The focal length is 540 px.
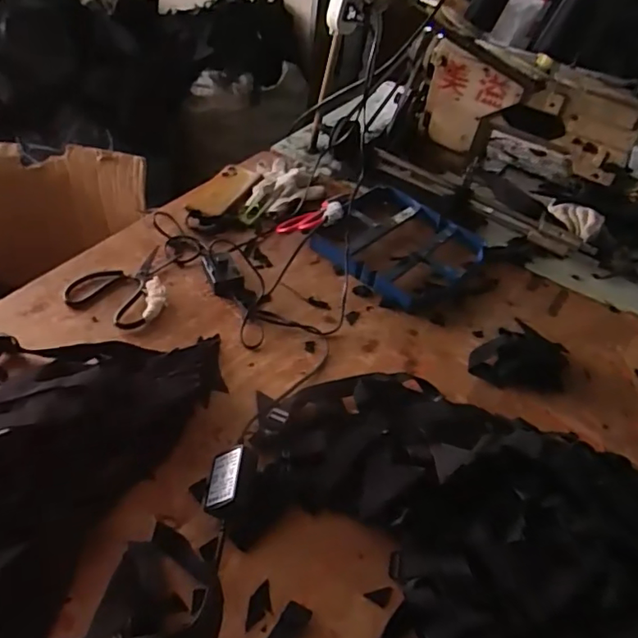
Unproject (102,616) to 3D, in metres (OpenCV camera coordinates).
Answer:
(-0.193, 0.265, 0.483)

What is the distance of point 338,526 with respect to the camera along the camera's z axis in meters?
0.582

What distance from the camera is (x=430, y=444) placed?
2.089ft

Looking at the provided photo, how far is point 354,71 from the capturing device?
0.970m

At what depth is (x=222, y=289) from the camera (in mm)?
796

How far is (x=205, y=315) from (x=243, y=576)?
1.179 ft

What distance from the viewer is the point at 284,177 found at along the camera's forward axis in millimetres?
989

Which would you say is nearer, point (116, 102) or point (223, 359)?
point (223, 359)

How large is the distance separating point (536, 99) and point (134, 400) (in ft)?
2.857

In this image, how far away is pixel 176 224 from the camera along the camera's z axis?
0.882 metres

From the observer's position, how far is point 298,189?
0.976 m

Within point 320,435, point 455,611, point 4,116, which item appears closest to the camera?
point 455,611

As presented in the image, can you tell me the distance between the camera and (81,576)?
52.5 cm

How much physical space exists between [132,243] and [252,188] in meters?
0.240

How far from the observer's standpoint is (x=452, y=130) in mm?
1097

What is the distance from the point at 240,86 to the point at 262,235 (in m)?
0.812

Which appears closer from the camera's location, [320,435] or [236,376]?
[320,435]

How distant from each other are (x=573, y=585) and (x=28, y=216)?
1294mm

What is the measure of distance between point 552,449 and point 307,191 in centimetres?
60.6

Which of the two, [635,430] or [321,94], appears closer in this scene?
[635,430]

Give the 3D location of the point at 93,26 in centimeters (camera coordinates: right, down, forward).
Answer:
(-59.6, -77.4, 143.4)

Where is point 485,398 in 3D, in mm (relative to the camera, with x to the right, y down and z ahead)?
(225, 108, 730)

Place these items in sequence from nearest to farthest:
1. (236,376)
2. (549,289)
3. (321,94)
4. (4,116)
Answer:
(236,376), (549,289), (321,94), (4,116)
